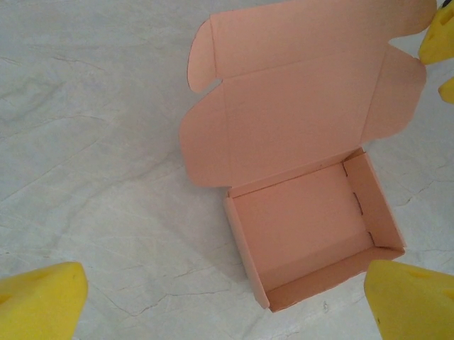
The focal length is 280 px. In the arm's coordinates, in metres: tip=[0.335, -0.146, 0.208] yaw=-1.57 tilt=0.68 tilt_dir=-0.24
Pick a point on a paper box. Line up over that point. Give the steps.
Paper box: at (316, 85)
Spot straight below the gripper: (188, 245)
Offset right in the image ~ 0.087 m
Offset up in the image ~ 0.120 m
Image right, in the arm's axes = (cos(yaw), sin(yaw)) = (cos(-1.57), sin(-1.57)) = (0.001, -1.000)
Image up, in the arm's axes = (-sin(yaw), cos(yaw)) = (1.000, 0.001)
Move = offset right * image right + offset up * image up = 0.087 * (0.001, -1.000) + 0.120 * (1.000, 0.001) = (0.120, -0.087) m
New position = tip + move = (0.335, -0.146) + (0.120, -0.087) = (0.455, -0.233) m
Distance to move = sqrt(0.120**2 + (-0.087)**2) = 0.148 m
Lined up to begin with (within 0.02 m)? 0.148 >= 0.02, so no
